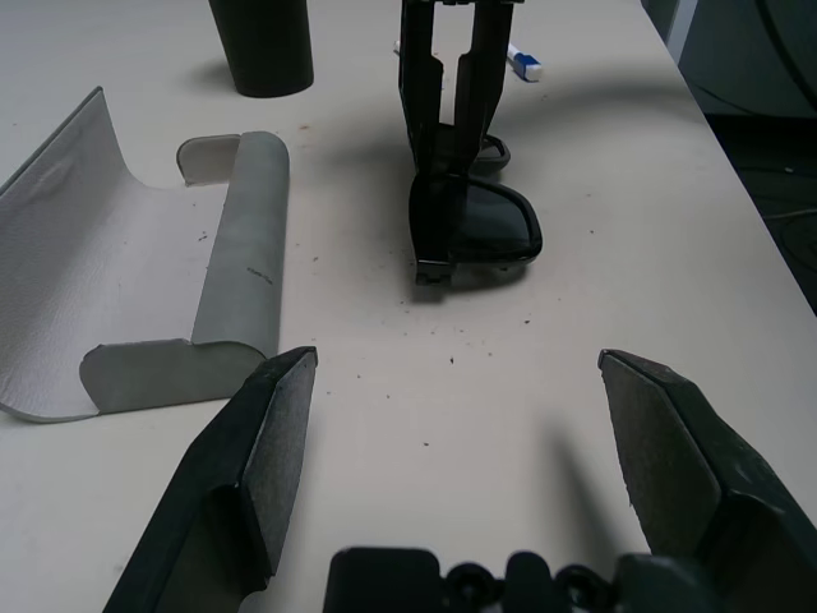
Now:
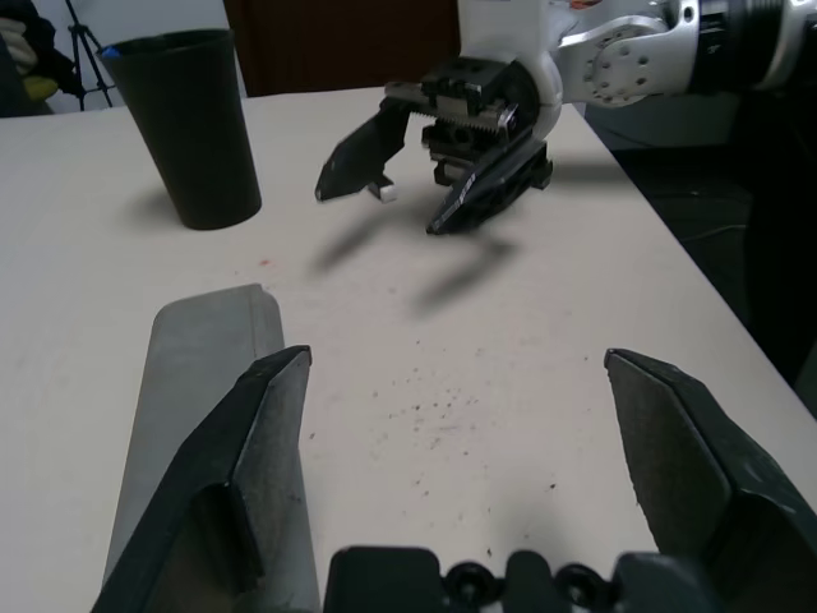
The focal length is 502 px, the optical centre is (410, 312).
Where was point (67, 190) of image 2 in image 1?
[136, 57]
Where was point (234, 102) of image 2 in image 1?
out of view
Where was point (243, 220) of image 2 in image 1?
[294, 92]
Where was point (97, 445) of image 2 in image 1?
[129, 248]
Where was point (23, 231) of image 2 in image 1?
[93, 86]
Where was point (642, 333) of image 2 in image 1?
[661, 221]
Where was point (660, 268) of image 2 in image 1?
[699, 170]
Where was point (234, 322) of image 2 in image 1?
[262, 155]
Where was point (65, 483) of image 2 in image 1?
[98, 271]
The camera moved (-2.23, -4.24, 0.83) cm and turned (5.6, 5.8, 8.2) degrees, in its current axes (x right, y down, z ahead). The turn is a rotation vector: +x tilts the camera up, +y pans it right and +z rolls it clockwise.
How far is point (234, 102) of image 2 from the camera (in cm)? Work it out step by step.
Match in image 1: out of view, so can't triangulate
Depth ≈ 32.2 cm
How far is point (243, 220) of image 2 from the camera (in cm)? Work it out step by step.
Match in image 1: (294, 92)
Lens distortion: small
With the camera's turn undone = (294, 92) rotated by (-5.6, -5.8, -8.2) degrees = (217, 164)
Disparity in y = 164 − 220 = -56 px
Pixels from centre = 164 − 312 = -148 px
Depth = (focal length × move down − pixels from centre × move ahead) ÷ disparity = (502 × (-4.24) − (-148) × 0.83) ÷ (-56) = (-2128.48 − (-122.84)) ÷ (-56) = -2005.64 ÷ (-56) = 35.8 cm
